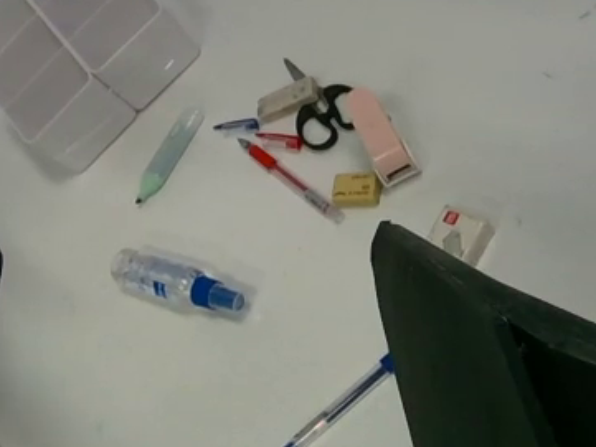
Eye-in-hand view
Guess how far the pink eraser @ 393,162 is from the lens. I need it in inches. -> 17.2 inches
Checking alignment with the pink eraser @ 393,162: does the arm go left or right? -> right
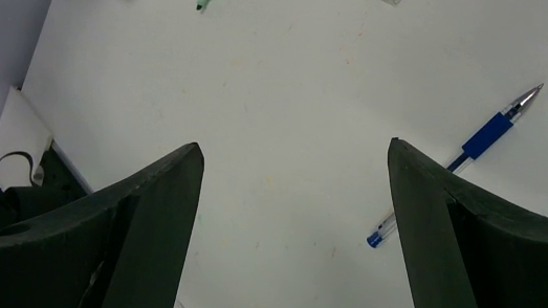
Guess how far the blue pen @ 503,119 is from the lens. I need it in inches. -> 8.8 inches
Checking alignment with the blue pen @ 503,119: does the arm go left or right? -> right
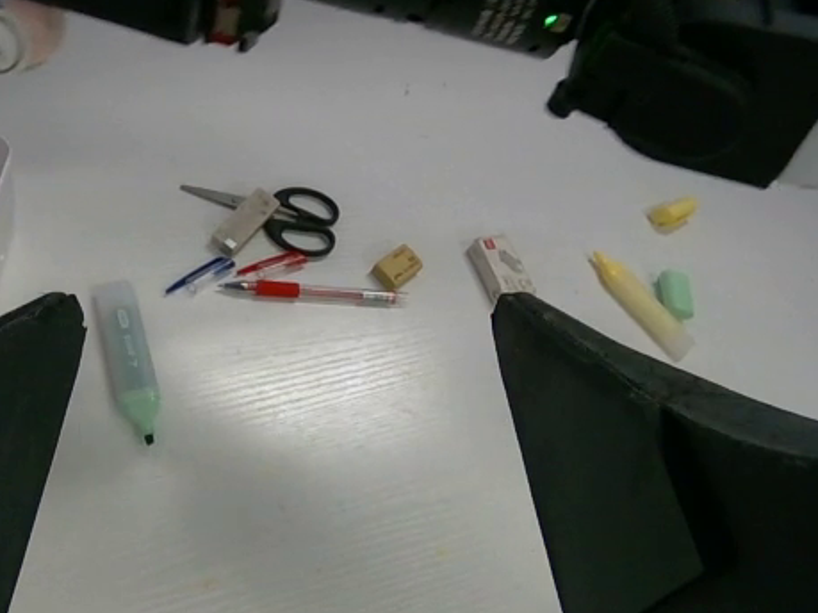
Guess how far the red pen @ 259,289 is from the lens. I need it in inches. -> 18.2 inches
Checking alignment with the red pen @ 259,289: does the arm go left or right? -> left
